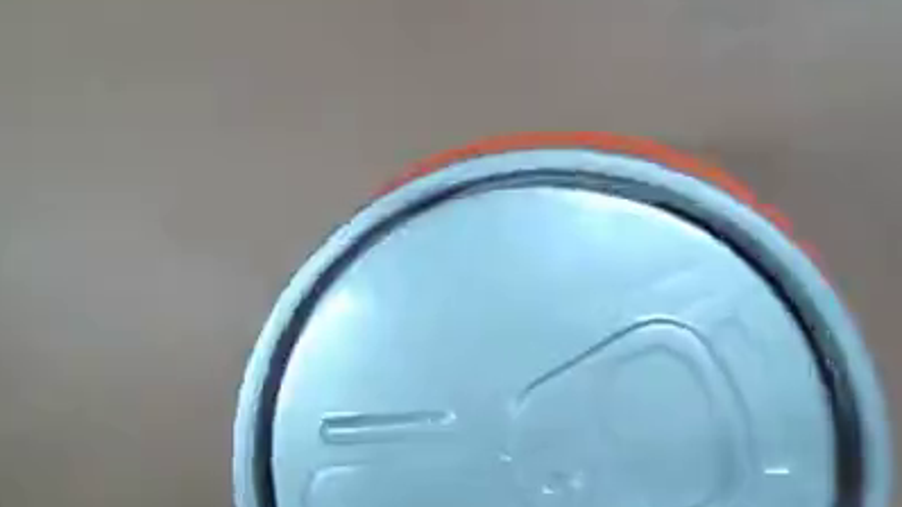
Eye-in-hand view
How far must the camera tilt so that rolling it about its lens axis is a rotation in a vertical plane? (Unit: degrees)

81°

